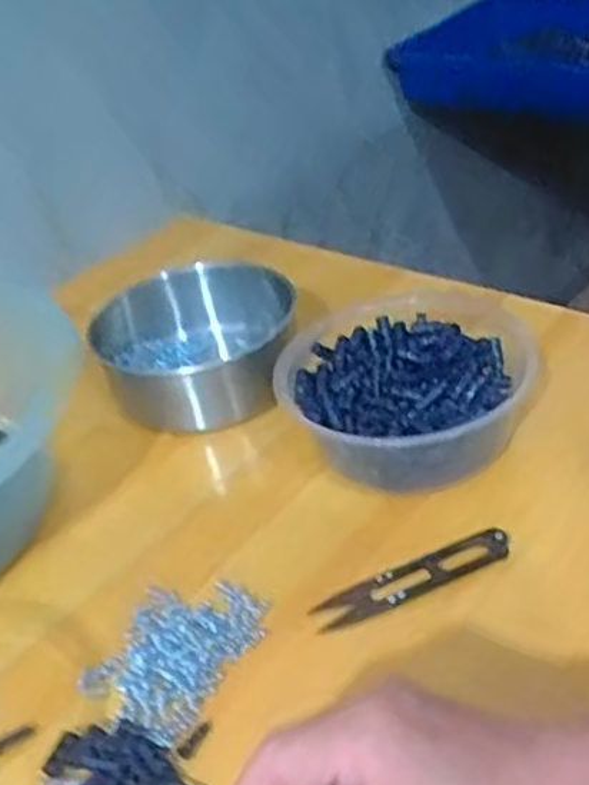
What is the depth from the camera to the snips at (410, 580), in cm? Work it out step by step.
Edge pixels: (310, 615), (505, 531)
Real size parallel to the image plane ≈ 10.3 cm
Size in the image = √((505 - 310)² + (615 - 531)²) = 212 px
Focal length ≈ 890 px
Depth = focal length · real size / size in the image = 890 · 10.3 / 212 = 43.2 cm
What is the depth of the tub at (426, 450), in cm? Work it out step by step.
Edge pixels: (272, 386), (537, 386)
Real size parallel to the image plane ≈ 15.1 cm
Size in the image = 537 - 272 = 265 px
Depth = focal length · real size / size in the image = 890 · 15.1 / 265 = 50.7 cm
